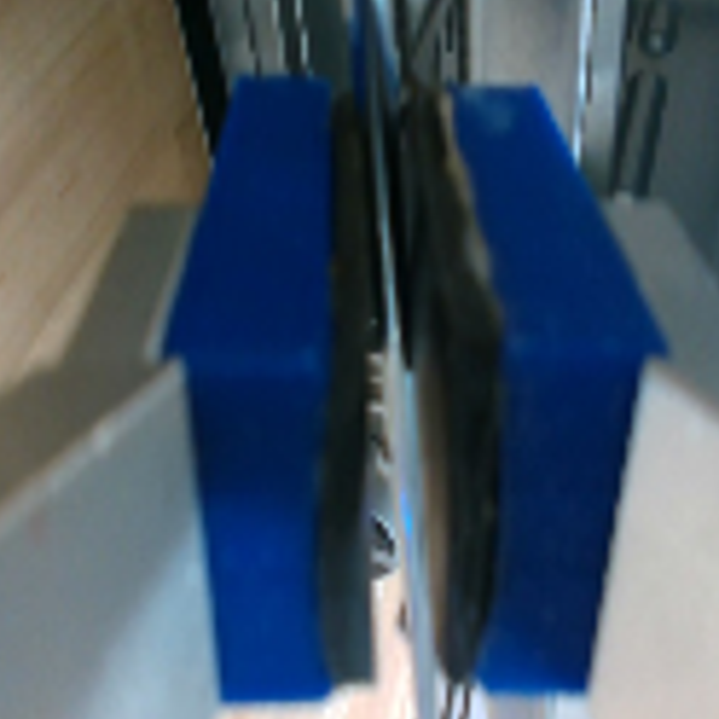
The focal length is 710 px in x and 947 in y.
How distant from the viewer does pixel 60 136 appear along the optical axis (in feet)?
0.576

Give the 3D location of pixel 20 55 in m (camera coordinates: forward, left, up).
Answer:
(0.162, 0.076, 0.051)

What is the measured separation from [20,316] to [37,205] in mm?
20

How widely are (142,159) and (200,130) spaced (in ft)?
0.086

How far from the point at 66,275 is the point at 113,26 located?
0.050 metres

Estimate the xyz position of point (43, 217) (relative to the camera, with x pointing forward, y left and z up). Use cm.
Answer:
(17.3, 7.6, 2.5)

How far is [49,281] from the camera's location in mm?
177

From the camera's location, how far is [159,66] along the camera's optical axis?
0.668 feet

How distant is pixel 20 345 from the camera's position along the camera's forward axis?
170 millimetres

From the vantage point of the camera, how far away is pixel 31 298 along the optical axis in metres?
0.172

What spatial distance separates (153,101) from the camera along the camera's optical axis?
0.203m

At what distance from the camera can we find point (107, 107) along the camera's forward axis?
0.188m

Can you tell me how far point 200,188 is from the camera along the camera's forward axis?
0.226 metres

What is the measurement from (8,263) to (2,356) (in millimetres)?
16

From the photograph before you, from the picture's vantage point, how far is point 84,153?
0.183 m

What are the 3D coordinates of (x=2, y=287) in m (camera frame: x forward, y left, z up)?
(0.164, 0.081, 0.012)
